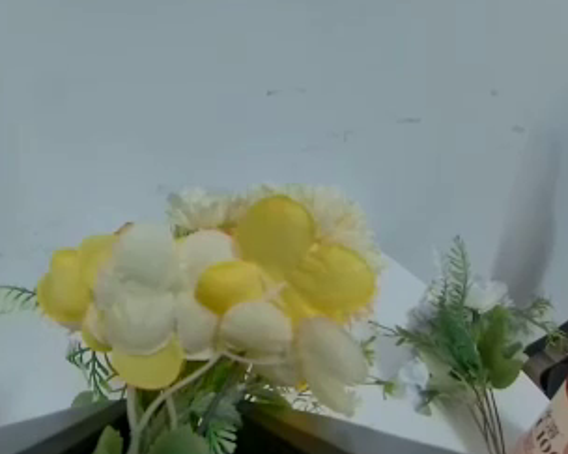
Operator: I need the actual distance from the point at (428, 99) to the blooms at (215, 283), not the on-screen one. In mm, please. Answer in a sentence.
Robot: The distance of the point at (428, 99) from the blooms at (215, 283) is about 630 mm.
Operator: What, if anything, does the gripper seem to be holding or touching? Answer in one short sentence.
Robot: It's hard to tell, but the gripper may be holding the large bunch in the foreground by its stems.
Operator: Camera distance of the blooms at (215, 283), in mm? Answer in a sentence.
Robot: Seen from the camera, the blooms at (215, 283) lies at a depth of 89 mm.
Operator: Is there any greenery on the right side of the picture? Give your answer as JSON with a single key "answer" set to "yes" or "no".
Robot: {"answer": "yes"}
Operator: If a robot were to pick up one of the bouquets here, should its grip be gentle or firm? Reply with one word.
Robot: Gentle
